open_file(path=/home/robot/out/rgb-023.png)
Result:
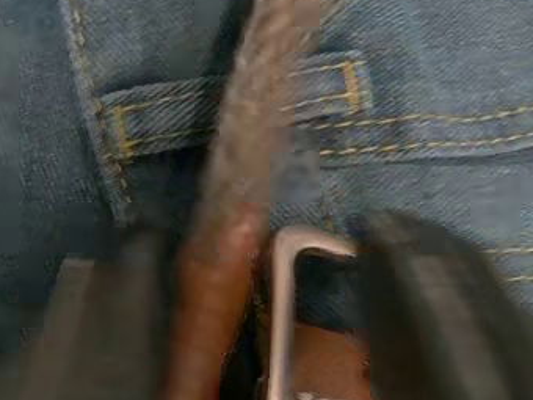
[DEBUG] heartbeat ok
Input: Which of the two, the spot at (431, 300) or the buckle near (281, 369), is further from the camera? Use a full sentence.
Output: Out of the spot at (431, 300) and the buckle near (281, 369), the one further from the camera is the buckle near (281, 369).
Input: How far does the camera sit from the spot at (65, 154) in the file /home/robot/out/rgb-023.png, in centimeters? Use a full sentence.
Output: The spot at (65, 154) in the file /home/robot/out/rgb-023.png has a depth from the camera of 11.3 cm.
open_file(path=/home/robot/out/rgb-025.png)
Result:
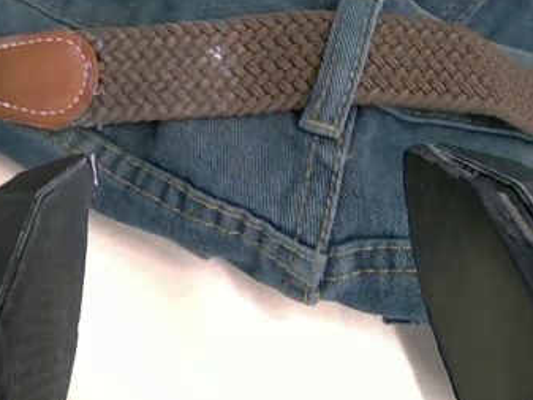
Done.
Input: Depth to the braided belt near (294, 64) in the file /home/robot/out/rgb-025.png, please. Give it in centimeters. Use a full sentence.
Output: From the lens, the braided belt near (294, 64) in the file /home/robot/out/rgb-025.png is about 19.4 cm away.
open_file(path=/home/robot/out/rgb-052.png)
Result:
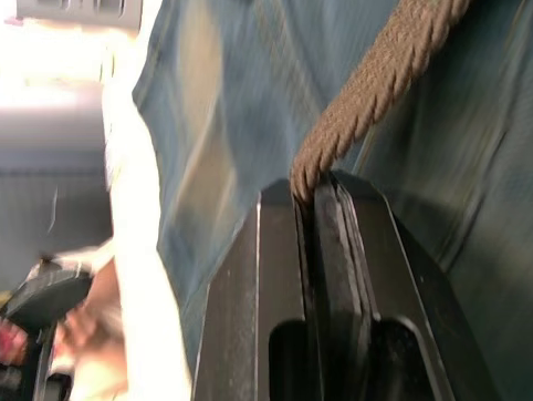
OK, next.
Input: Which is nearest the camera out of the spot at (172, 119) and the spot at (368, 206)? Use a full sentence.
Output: Of the two, the spot at (172, 119) and the spot at (368, 206), the one nearest the camera is the spot at (368, 206).
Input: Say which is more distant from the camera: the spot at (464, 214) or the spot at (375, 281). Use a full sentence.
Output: Between the spot at (464, 214) and the spot at (375, 281), the greater distance from the camera belongs to the spot at (464, 214).
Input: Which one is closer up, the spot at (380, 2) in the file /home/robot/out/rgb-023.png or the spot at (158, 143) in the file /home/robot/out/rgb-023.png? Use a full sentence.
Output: Checking the spot at (380, 2) in the file /home/robot/out/rgb-023.png against the spot at (158, 143) in the file /home/robot/out/rgb-023.png, the one with less depth is the spot at (158, 143) in the file /home/robot/out/rgb-023.png.
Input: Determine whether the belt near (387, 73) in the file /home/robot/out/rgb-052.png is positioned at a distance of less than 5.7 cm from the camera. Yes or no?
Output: No.
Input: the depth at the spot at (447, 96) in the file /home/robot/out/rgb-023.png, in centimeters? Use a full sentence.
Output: In camera coordinates, the spot at (447, 96) in the file /home/robot/out/rgb-023.png has a depth of 13.3 cm.
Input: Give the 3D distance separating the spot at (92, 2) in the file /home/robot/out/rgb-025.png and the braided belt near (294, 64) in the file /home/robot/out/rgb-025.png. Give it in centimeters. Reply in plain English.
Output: Straight-line distance, the spot at (92, 2) in the file /home/robot/out/rgb-025.png to the braided belt near (294, 64) in the file /home/robot/out/rgb-025.png: 7.5 cm.
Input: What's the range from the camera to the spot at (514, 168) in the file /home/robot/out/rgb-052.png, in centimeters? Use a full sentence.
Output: The range from the camera to the spot at (514, 168) in the file /home/robot/out/rgb-052.png is 8.1 cm.
